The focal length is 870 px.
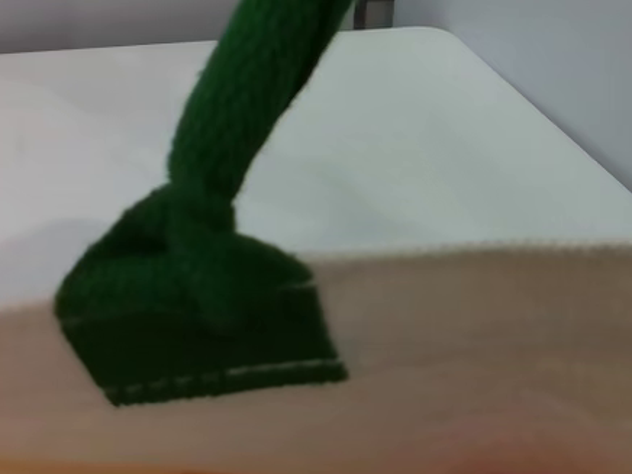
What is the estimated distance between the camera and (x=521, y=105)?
25.88 inches

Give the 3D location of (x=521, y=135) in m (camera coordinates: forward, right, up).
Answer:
(0.614, 0.145, 0.072)

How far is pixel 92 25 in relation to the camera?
0.773 meters

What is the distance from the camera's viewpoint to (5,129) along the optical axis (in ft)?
1.977

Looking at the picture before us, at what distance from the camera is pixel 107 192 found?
542 mm

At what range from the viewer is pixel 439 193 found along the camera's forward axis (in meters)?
0.549

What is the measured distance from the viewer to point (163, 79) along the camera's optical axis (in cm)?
68.1

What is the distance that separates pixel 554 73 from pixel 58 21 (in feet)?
1.380

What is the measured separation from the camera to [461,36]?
2.530 feet

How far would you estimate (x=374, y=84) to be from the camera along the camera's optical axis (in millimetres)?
675

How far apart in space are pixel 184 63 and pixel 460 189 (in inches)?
10.72

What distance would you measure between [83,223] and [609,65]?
351mm

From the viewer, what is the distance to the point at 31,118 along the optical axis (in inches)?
24.35

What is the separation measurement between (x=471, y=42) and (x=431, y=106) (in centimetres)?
13.9

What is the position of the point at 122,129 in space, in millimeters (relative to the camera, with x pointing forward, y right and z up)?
(609, -134, 74)

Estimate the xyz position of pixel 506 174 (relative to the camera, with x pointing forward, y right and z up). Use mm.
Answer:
(570, 125, 41)

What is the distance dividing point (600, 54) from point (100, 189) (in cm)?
34.0

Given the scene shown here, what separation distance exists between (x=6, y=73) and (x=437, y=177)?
0.347m
